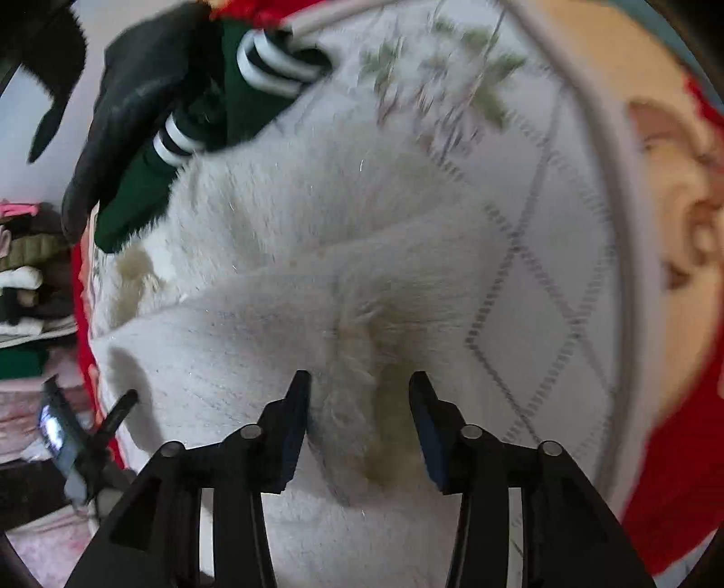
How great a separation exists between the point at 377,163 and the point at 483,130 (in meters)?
0.062

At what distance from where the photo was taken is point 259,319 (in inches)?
5.59

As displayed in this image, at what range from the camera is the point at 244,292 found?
0.482 feet

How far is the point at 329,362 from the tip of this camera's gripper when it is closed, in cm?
2.0

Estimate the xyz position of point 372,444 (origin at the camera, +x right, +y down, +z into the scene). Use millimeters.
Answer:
(4, 69, 125)

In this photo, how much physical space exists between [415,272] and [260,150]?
0.127 meters

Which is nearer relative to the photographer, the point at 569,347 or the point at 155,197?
the point at 569,347

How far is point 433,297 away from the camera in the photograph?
0.123 meters

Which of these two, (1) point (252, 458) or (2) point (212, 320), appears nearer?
(1) point (252, 458)

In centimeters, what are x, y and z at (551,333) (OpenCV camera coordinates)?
(8.6, 1.3, 10.5)

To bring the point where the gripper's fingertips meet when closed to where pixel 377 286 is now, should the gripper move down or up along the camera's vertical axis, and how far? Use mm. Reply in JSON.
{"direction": "up", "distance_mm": 44}

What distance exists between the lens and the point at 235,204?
152mm

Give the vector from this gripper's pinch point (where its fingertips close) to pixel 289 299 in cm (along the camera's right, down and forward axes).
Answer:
(-3.9, -3.9, 0.9)

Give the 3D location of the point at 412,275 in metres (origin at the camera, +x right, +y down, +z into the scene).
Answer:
(0.022, -0.013, 0.125)

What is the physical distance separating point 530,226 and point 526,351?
0.059 m

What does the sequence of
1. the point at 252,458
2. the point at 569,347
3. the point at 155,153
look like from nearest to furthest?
the point at 252,458
the point at 569,347
the point at 155,153

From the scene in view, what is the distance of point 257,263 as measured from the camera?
148mm

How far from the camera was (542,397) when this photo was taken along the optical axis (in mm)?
106

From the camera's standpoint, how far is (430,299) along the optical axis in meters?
0.124

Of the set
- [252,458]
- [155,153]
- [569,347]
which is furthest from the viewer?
[155,153]

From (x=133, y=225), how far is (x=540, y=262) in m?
0.296

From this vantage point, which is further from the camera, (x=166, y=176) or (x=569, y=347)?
(x=166, y=176)

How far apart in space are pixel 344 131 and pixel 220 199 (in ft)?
0.293

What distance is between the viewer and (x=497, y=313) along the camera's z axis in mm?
116

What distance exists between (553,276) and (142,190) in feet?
0.898

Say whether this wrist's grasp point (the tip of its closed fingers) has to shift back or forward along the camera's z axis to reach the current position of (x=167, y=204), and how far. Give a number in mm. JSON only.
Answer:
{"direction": "forward", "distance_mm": 39}

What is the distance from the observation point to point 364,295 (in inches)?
5.06
